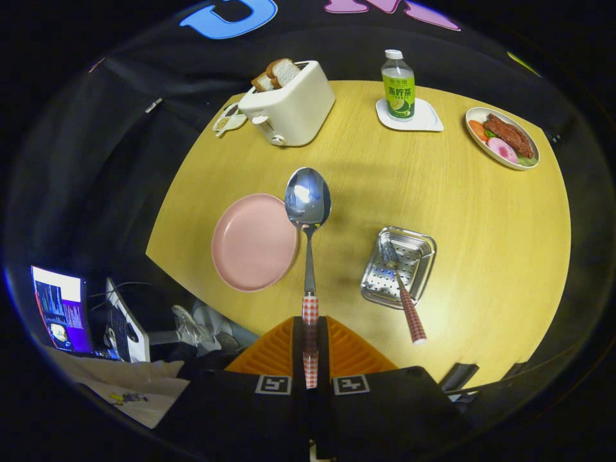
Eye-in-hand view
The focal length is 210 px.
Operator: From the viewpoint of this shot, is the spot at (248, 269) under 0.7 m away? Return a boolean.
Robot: true
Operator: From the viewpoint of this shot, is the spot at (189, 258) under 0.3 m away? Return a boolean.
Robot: false
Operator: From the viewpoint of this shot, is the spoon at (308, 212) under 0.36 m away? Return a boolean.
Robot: true
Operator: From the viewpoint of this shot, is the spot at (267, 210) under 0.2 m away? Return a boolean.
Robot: false
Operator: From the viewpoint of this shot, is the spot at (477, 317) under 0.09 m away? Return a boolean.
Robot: false
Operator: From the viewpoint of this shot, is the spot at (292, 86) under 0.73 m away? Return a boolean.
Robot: true
